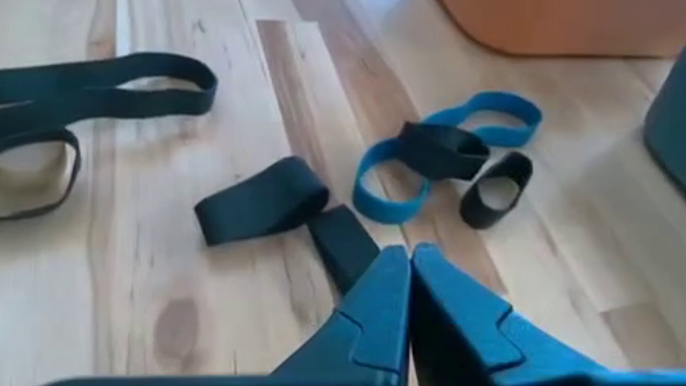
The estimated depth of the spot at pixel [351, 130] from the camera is 30.1 cm.
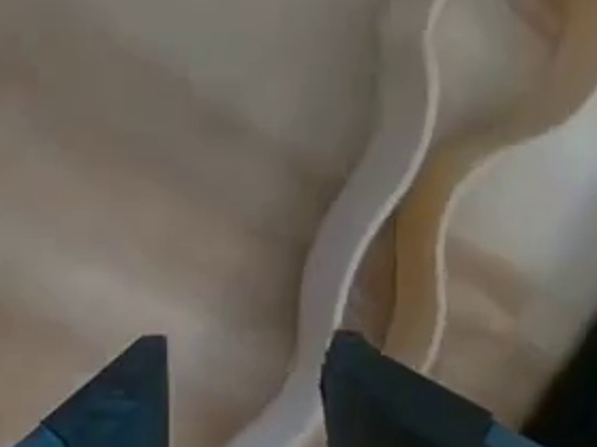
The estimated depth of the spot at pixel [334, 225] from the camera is 14.8 cm.
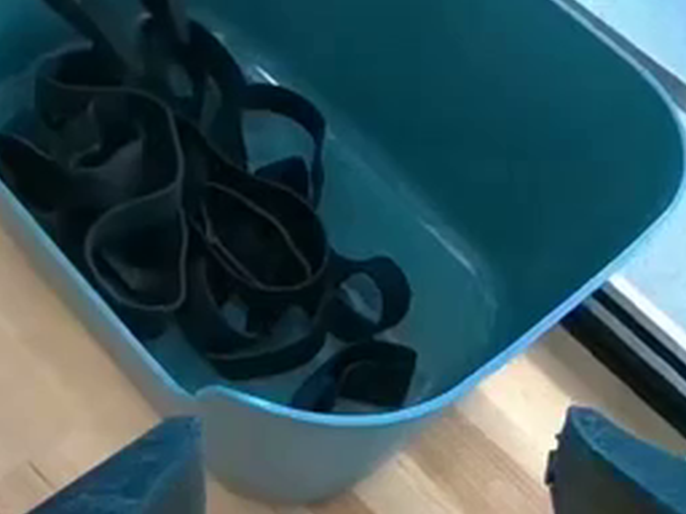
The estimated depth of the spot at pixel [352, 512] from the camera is 31.8 cm.
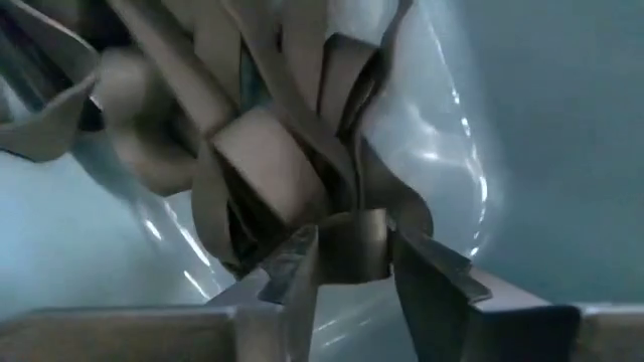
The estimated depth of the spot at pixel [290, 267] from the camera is 7.1 cm.
